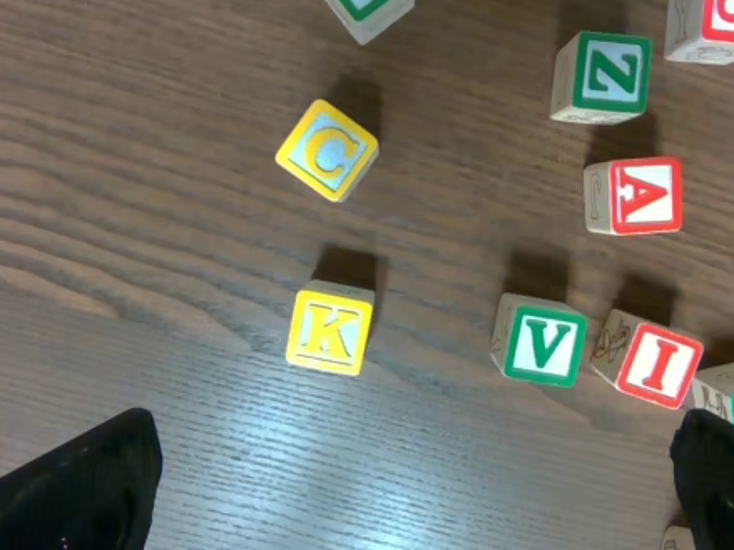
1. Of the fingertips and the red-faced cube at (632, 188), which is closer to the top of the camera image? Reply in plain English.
The red-faced cube at (632, 188) is nearer the top of the camera image than the fingertips.
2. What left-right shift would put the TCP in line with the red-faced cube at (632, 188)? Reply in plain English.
Roughly 8.8 centimetres to the right.
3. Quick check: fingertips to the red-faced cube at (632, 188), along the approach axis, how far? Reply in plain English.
Looks like 13.2 centimetres.
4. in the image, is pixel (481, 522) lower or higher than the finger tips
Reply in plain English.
Pixel (481, 522) is lower in the image.
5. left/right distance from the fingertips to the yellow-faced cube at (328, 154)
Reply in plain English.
Something like 3.2 centimetres to the left.
